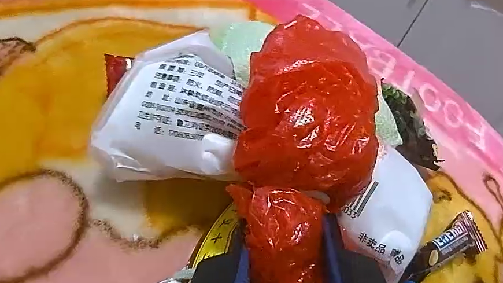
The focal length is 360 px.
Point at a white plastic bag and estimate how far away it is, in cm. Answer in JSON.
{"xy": [169, 118], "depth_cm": 14.0}
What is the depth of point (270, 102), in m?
0.110
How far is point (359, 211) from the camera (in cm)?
14.3
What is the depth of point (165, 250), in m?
0.154
